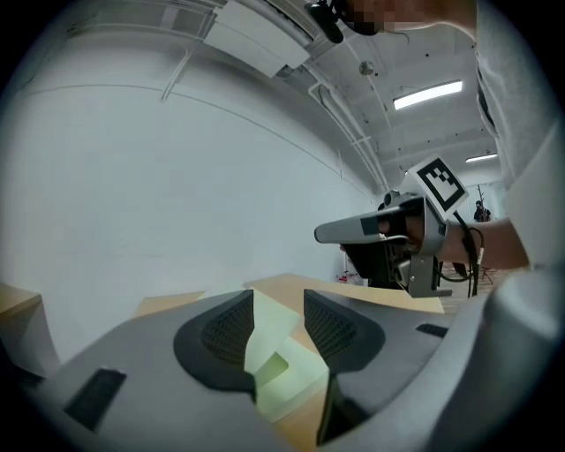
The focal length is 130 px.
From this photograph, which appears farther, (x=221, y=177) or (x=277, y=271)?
(x=277, y=271)

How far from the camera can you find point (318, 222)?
62.23 inches

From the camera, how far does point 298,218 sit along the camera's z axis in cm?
134.6

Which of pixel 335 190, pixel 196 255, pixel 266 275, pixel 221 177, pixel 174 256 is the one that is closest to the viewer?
pixel 174 256

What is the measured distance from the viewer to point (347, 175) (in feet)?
8.198

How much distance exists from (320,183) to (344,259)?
4.200ft

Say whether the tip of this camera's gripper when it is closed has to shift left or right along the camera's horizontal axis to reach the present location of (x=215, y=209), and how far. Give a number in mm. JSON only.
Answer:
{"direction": "left", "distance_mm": 437}

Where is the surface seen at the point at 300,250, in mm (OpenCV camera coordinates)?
(182, 246, 1320)

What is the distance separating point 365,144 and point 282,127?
1.830 meters

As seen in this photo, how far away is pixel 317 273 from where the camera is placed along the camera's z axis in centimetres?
149.0

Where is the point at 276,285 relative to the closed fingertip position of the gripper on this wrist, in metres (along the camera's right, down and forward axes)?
(-0.045, 0.339, 0.722)

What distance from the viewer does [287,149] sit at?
132.9 centimetres

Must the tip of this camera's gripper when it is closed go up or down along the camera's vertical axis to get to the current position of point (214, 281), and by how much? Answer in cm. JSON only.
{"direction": "down", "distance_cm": 29.5}

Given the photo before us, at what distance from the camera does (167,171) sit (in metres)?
0.606

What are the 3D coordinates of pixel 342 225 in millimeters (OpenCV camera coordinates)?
(71, 0, 149)

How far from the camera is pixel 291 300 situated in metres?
0.598

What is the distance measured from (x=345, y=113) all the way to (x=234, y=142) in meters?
1.663

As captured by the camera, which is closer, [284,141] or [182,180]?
[182,180]

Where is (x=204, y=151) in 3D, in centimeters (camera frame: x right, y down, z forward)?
(-52.8, -50.5, 76.0)

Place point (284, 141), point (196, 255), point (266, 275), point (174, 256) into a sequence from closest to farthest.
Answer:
point (174, 256)
point (196, 255)
point (266, 275)
point (284, 141)

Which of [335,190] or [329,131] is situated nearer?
[335,190]

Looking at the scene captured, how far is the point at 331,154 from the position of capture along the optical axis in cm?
210.7

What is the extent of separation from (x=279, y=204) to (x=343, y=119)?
1.773 metres

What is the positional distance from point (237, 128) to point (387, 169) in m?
5.853

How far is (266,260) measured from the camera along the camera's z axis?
1.032m

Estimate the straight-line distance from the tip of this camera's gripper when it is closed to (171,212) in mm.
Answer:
824

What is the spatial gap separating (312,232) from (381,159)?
14.906ft
